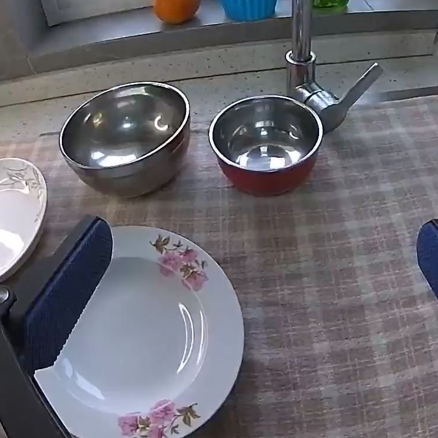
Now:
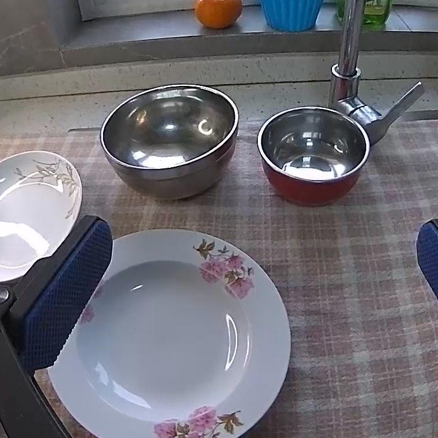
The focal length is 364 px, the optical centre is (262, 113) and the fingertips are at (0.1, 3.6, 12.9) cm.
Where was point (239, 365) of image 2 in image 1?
[195, 358]
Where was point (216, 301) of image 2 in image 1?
[173, 295]
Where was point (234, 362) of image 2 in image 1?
[190, 356]
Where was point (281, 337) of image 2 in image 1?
[235, 329]
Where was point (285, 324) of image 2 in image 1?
[239, 316]
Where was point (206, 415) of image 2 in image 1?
[165, 407]
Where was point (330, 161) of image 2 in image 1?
[286, 148]
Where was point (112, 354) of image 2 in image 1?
[78, 349]
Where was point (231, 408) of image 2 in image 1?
[189, 400]
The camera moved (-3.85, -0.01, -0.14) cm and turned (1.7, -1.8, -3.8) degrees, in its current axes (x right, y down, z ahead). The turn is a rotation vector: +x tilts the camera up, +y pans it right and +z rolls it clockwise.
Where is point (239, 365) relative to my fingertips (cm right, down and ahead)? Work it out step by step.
In image 1: (195, 358)
Lens distortion: too large to triangulate
Depth by eye ≈ 22.5 cm
Right of the camera ≈ -1.7 cm
Down from the camera ≈ 18.8 cm
Offset = (right, down, depth) - fingertips = (-1.7, 18.8, 22.5) - (0.1, 3.6, 12.9) = (-1.8, 15.2, 9.6) cm
Would the fingertips close on that exact spot? no
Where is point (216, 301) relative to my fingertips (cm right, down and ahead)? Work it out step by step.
In image 1: (173, 295)
Lens distortion: too large to triangulate
Depth by eye ≈ 27.2 cm
Right of the camera ≈ -3.8 cm
Down from the camera ≈ 15.6 cm
Offset = (right, down, depth) - fingertips = (-3.8, 15.6, 27.2) - (0.1, 3.6, 12.9) = (-3.9, 12.0, 14.3) cm
Would the fingertips close on that exact spot? no
